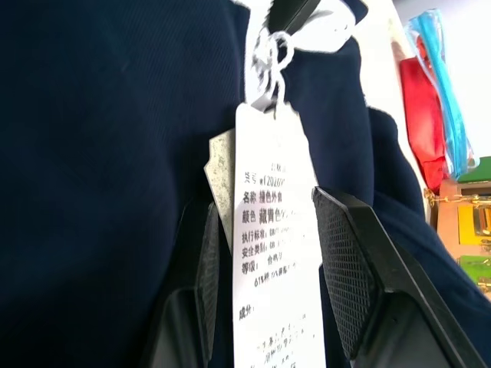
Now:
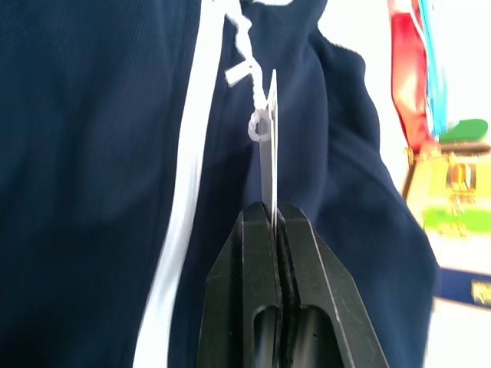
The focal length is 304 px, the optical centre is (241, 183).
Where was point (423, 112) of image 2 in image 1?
[442, 155]
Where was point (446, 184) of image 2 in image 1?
[475, 231]
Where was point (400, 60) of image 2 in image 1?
[414, 105]
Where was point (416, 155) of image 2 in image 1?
[436, 196]
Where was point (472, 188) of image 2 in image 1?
out of view
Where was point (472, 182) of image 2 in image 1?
out of view
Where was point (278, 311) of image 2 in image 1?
on the gripper
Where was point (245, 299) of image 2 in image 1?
on the gripper
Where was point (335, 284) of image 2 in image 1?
on the gripper
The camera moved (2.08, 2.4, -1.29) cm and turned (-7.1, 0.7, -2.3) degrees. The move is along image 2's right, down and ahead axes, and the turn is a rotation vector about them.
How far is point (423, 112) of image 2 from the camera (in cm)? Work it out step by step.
In image 1: (442, 155)
Lens distortion: small
Without the rotation = (442, 155) rotated by (7.1, -0.7, 2.3) degrees = (442, 125)
Disparity in x = 442 - 423 = 19 px
Pixels from centre = 442 - 241 = 201 px
Depth = (focal length * move right - pixels from centre * move ahead) / disparity = (304 * 2.08 - 201 * (-1.29)) / 19 = (632.32 - (-259.29)) / 19 = 891.61 / 19 = 46.9 cm
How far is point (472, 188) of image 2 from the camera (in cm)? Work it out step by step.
In image 1: out of view, so can't triangulate
Estimated depth ~ 42.7 cm
